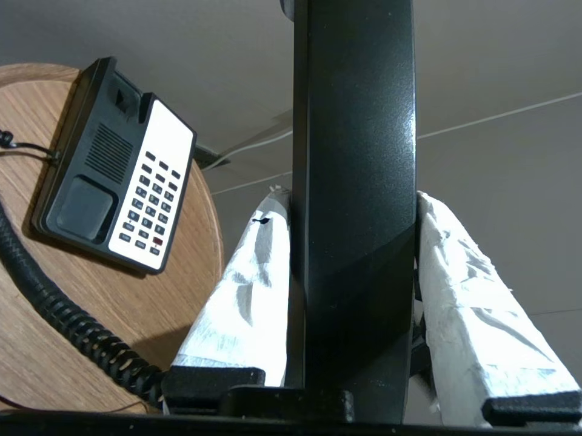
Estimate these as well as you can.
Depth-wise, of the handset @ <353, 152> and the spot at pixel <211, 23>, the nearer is the handset @ <353, 152>.
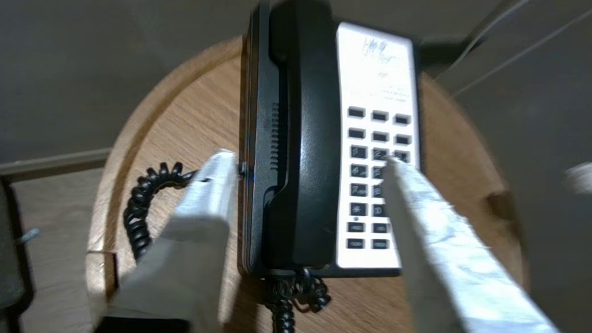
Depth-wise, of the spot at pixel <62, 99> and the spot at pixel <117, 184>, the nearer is the spot at pixel <117, 184>.
